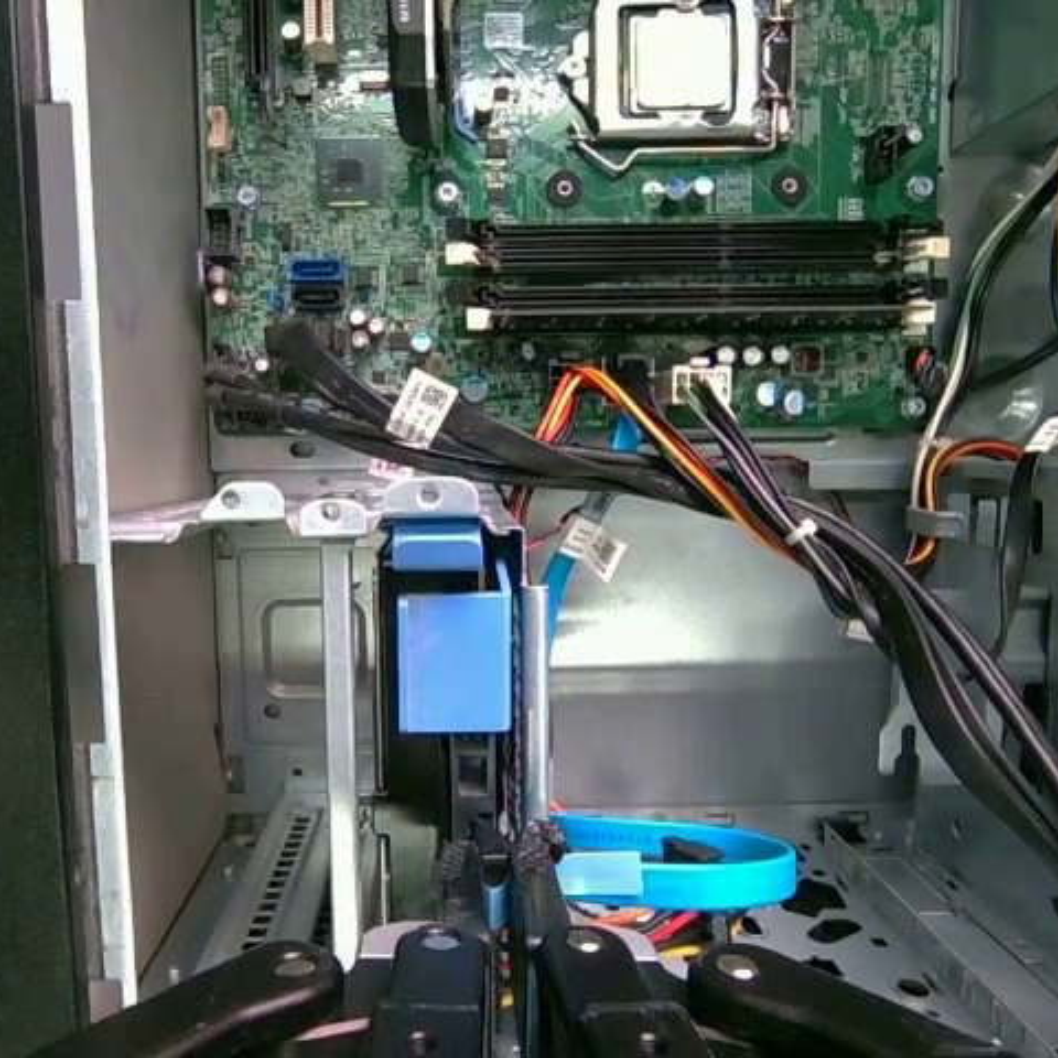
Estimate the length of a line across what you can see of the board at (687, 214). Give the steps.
True size: about 23.1 cm
Edges: (241, 214), (935, 214)
Size in pixels = 935 - 241 = 694 px
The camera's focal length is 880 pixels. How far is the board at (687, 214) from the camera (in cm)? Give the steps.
Distance = focal length * true size / size in pixels = 880 * 23.1 / 694 = 29.3 cm
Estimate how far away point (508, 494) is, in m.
0.257
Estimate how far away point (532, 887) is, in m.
0.137
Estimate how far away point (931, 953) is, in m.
0.243
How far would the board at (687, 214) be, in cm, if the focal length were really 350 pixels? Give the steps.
Distance = focal length * true size / size in pixels = 350 * 23.1 / 694 = 11.6 cm
